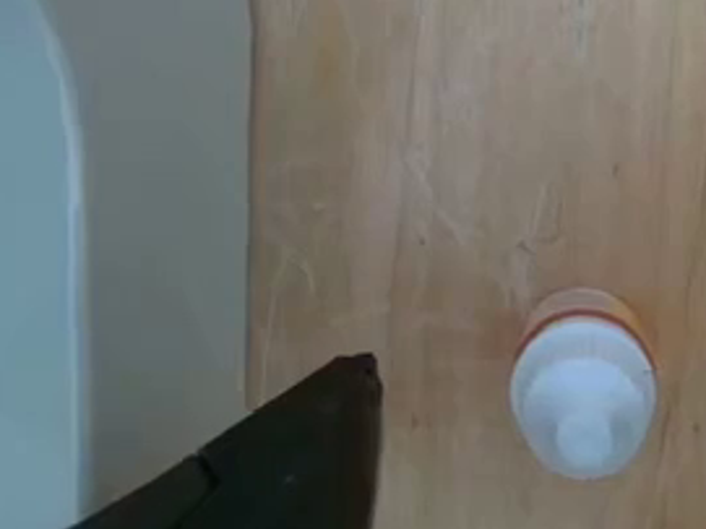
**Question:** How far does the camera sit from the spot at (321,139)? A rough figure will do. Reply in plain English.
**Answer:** The distance between the lens and the spot at (321,139) is 13 centimeters.

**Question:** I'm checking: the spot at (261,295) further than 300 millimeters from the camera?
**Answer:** No.

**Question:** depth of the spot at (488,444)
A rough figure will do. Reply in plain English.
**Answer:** The spot at (488,444) is at a depth of 13 centimeters.

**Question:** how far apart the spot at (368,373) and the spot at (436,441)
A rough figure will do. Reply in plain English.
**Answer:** The segment joining the spot at (368,373) and the spot at (436,441) has a length of 4 centimeters.

